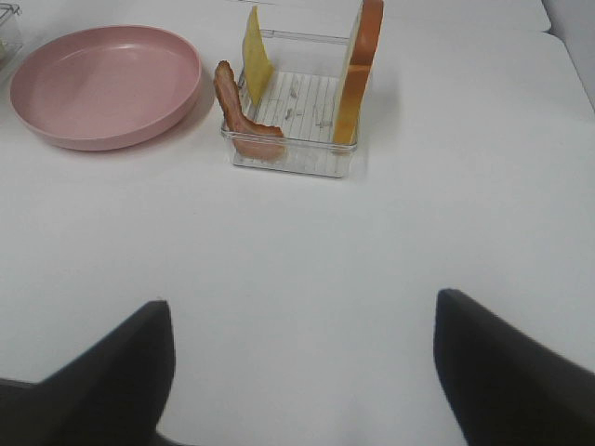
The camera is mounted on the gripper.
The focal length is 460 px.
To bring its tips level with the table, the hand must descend 0.230 metres.
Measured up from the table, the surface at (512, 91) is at 0.000 metres.
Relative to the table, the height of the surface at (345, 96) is 0.072 metres.
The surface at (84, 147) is 0.016 metres above the table.
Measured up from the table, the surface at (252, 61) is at 0.042 metres.
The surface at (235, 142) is 0.033 metres above the table.
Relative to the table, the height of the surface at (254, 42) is 0.053 metres.
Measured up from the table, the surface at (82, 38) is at 0.023 metres.
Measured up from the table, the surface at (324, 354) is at 0.000 metres.
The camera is 0.343 metres above the table.
